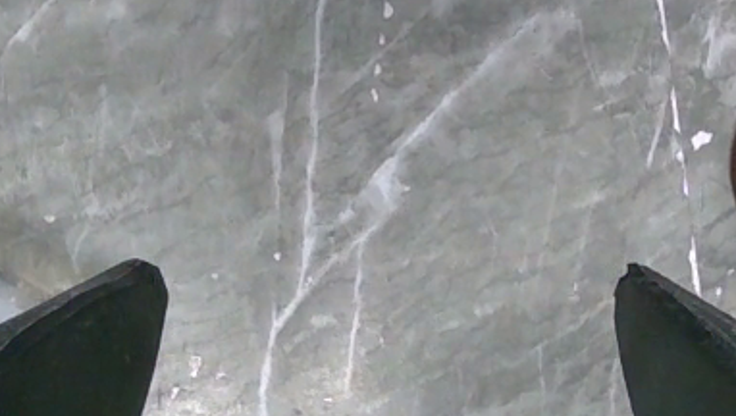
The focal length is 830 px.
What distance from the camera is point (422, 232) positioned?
306 mm

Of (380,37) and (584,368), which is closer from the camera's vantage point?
(380,37)

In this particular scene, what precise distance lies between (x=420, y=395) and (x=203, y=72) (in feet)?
0.470

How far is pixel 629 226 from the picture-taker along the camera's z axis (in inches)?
12.30

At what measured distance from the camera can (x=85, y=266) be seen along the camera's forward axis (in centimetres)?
29.8

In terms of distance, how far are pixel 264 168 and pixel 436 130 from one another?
0.063m

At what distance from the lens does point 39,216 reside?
0.294 meters

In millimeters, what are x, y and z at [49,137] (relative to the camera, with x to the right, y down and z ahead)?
(-108, -24, 289)

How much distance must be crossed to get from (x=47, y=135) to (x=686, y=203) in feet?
0.768

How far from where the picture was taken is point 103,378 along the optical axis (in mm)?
124

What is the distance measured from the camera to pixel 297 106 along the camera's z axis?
29.5 cm

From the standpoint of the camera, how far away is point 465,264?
0.310 metres

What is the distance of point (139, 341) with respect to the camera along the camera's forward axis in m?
0.139

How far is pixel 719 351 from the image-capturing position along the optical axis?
0.327ft

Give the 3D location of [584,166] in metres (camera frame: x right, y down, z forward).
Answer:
(0.081, -0.016, 0.307)

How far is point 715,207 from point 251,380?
188mm

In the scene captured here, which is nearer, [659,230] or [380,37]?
[380,37]

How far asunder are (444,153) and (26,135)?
145 mm

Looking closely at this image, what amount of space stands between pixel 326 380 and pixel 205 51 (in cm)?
12.7

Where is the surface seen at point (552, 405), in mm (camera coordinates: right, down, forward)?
(72, 76, 322)

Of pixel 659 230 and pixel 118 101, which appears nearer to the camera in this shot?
pixel 118 101
